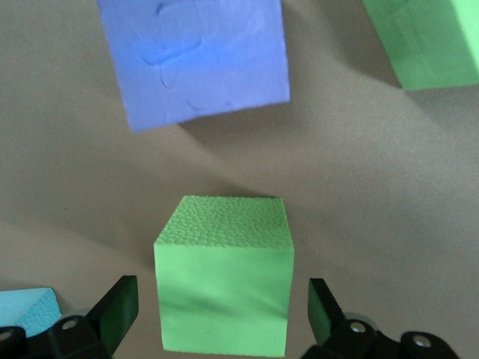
TCP correction for the green block at pixel x=225, y=250: Right 0.4 centimeters, up 3.7 centimeters.
the purple block at pixel x=191, y=59 L-R distance from jaws: Left 0.7 centimeters.
